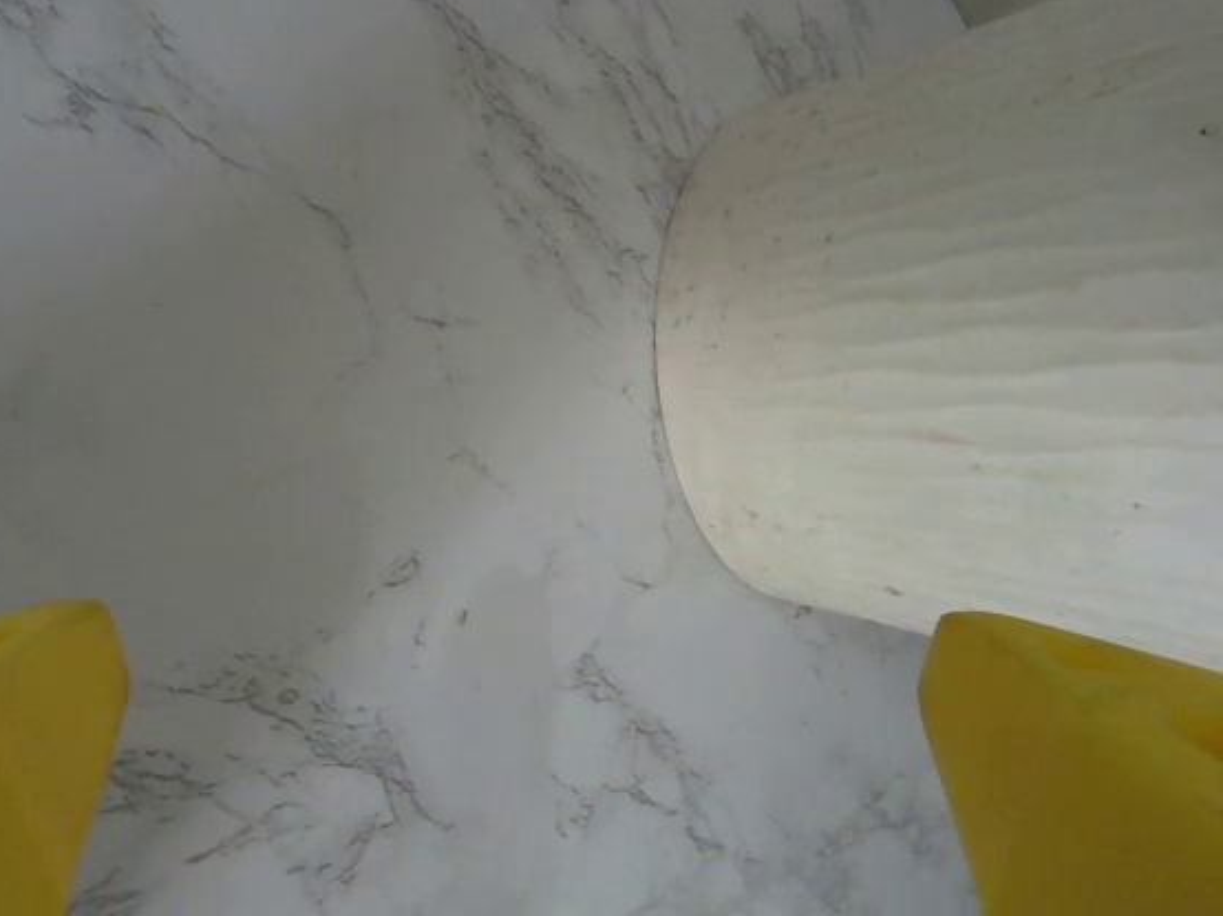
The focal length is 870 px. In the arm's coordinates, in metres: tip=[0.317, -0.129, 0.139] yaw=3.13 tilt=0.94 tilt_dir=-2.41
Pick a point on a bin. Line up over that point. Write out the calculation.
Bin: at (959, 343)
Spot straight below the gripper: (103, 539)
Offset right in the image ≈ 0.179 m
Offset up in the image ≈ 0.050 m
Image right, in the arm's axes = (cos(yaw), sin(yaw)) = (cos(3.13), sin(3.13)) = (-1.000, 0.012)
Image up, in the arm's axes = (-sin(yaw), cos(yaw)) = (-0.012, -1.000)
Move = offset right × image right + offset up × image up = 0.179 × (-1.000, 0.012) + 0.050 × (-0.012, -1.000) = (-0.180, -0.048) m
New position = tip + move = (0.317, -0.129) + (-0.180, -0.048) = (0.137, -0.177) m
Distance to move = √((-0.180)² + (-0.048)²) = 0.186 m
Lined up before the move (within 0.02 m)? 0.186 ≥ 0.02, so no
